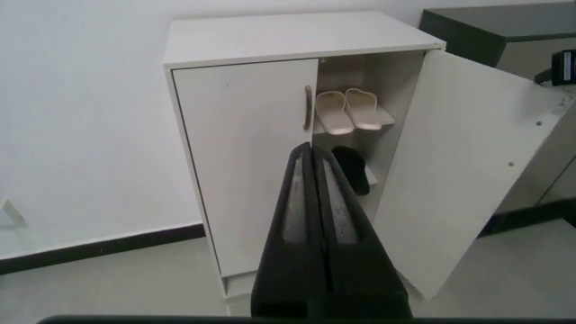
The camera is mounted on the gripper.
Prompt: Is the point at 158,299 nearer the camera than the white slippers located at 354,107 is? (yes/no)
Response: No.

Prompt: Is the black slippers located at 350,166 nearer the camera than the open door located at 468,162 is? (yes/no)
Response: No.

Prompt: Is the point at 372,114 nearer the camera than the point at 233,270 is? (yes/no)
Response: Yes.

Prompt: Is the point at 25,265 nearer the camera than the point at 463,41 is? (yes/no)
Response: No.

